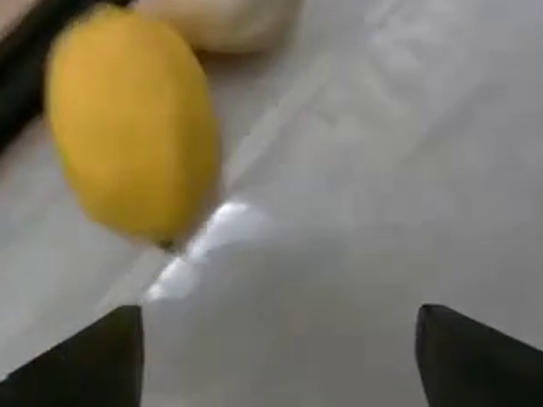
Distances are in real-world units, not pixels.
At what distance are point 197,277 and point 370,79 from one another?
91mm

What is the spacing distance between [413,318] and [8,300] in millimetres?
137

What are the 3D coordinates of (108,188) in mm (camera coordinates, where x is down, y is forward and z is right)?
(-4, 151, -43)

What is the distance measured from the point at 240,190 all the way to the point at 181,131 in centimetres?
4.3

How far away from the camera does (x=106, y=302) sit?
19.1 centimetres

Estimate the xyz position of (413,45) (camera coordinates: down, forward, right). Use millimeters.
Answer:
(-55, 210, 49)

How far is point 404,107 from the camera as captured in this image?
20.7 cm

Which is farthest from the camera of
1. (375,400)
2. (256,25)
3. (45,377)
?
(375,400)

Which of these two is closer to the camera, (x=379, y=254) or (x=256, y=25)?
(x=256, y=25)

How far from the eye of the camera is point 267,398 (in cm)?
19.0

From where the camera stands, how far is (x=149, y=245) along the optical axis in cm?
19.4

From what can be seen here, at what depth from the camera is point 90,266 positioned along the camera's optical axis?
0.192 meters

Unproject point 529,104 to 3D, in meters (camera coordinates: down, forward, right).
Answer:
(-0.034, 0.210, 0.089)

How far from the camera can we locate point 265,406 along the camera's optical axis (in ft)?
0.622

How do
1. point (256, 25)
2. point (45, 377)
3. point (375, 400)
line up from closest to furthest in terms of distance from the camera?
1. point (45, 377)
2. point (256, 25)
3. point (375, 400)

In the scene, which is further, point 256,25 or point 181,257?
point 181,257

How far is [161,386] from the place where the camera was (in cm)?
18.8

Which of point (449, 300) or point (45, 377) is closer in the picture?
point (45, 377)

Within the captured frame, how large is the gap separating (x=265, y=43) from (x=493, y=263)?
10.6 cm

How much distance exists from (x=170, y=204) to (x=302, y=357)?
7.2cm

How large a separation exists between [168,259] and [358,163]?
73mm

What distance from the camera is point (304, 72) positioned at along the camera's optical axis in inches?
8.12

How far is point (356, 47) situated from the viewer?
0.209 m
